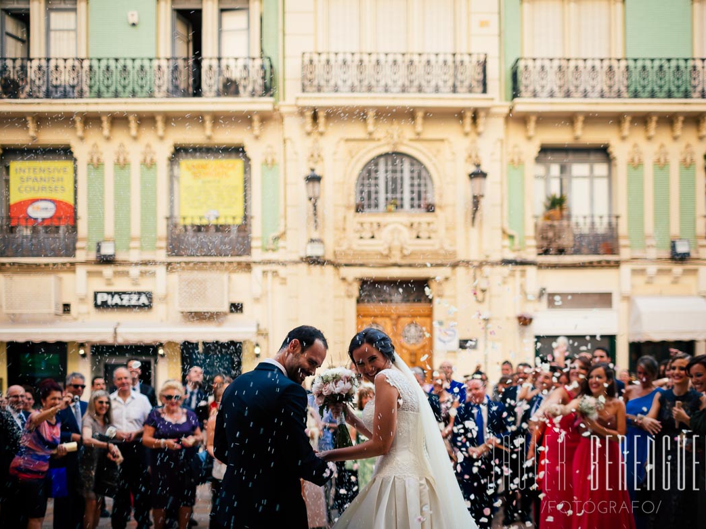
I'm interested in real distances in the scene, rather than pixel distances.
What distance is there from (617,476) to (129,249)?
11.2 m

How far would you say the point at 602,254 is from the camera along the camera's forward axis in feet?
50.0

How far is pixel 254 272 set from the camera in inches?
589

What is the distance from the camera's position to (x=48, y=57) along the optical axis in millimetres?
15135

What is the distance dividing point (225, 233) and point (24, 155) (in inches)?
174

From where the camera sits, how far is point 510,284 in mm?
14917

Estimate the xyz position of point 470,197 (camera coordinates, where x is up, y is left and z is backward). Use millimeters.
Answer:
(1327, -2307, -14971)

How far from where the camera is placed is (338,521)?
14.9ft

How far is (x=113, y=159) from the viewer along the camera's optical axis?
15175 millimetres

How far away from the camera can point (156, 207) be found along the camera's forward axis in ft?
49.8

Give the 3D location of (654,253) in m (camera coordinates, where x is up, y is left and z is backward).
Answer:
(0.22, -6.02, -15.20)

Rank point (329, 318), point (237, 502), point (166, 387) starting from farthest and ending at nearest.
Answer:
point (329, 318) → point (166, 387) → point (237, 502)

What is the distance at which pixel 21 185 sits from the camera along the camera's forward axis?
606 inches

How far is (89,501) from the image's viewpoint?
24.0 feet

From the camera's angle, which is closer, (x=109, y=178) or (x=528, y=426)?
(x=528, y=426)

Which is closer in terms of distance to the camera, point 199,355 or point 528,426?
point 528,426

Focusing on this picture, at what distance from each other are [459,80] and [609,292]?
5.15 meters

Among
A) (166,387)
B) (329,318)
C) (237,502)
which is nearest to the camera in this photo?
(237,502)

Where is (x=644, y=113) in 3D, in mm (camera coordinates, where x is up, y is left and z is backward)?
(3001, -5774, -15076)

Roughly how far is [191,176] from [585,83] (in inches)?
321

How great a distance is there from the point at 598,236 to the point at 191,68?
8.91 meters

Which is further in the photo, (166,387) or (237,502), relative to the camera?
(166,387)

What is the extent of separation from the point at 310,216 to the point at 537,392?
24.0 feet
